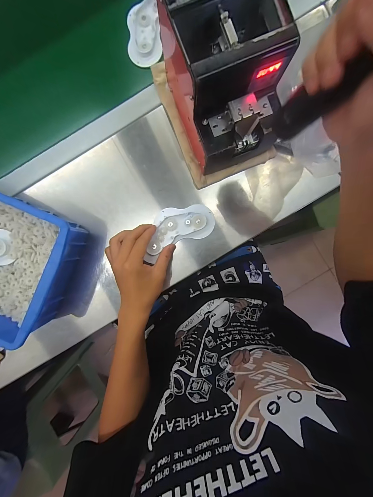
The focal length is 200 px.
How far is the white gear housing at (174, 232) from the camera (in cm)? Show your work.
Edge pixels: (144, 257), (215, 220)
Physical size ≈ 14.8 cm
Size in pixels = √((215 - 144)² + (257 - 220)²) = 80 px
Depth = focal length · physical size / size in pixels = 200 · 14.8 / 80 = 37.0 cm
